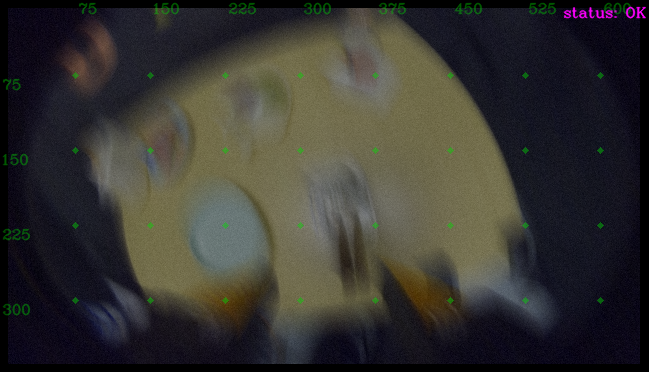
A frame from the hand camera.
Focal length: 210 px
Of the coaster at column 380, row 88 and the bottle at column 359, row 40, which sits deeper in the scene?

coaster

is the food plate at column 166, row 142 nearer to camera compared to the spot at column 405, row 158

No

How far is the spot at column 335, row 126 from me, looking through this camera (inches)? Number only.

14.4

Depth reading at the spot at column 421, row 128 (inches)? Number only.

13.0

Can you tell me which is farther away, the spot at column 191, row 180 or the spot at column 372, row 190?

spot at column 191, row 180

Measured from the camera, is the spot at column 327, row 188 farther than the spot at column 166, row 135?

No

